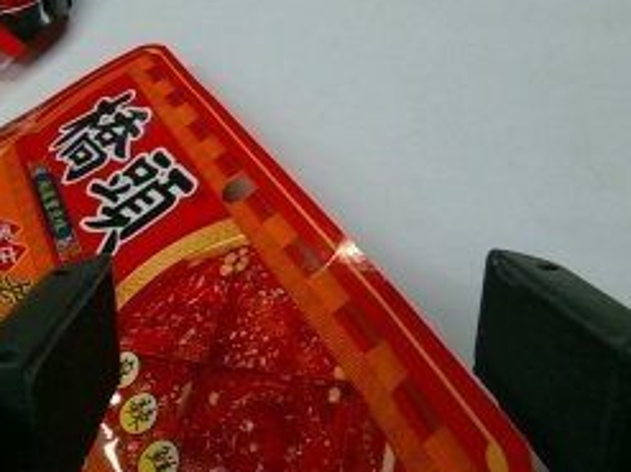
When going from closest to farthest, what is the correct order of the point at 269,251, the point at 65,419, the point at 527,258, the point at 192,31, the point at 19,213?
the point at 65,419, the point at 527,258, the point at 269,251, the point at 19,213, the point at 192,31

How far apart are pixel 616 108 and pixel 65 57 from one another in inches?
7.87

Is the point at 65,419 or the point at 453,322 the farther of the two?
the point at 453,322

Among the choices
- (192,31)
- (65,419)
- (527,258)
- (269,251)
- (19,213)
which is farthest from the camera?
(192,31)

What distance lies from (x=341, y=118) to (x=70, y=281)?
115 mm

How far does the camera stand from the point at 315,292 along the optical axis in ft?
0.358

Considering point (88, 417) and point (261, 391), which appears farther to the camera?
point (261, 391)

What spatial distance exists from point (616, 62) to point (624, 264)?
0.072 metres

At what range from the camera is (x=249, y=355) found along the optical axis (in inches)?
4.20

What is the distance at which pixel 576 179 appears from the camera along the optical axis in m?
0.149

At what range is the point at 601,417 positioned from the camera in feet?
0.226

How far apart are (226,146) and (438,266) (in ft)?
0.203

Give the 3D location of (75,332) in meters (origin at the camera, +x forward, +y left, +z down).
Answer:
(0.072, 0.033, 0.013)

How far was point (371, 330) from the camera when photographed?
0.327 feet

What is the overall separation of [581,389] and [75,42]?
0.231m

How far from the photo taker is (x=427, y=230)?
0.480 ft

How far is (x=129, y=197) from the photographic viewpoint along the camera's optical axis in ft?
0.475

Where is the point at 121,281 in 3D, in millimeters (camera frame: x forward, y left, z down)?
(128, 46, 11)

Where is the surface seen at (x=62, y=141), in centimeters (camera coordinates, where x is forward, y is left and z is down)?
(16.9, 8.0, -3.0)

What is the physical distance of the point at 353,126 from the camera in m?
0.174

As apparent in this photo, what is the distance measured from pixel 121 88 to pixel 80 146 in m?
0.027

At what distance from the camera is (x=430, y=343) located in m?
0.093
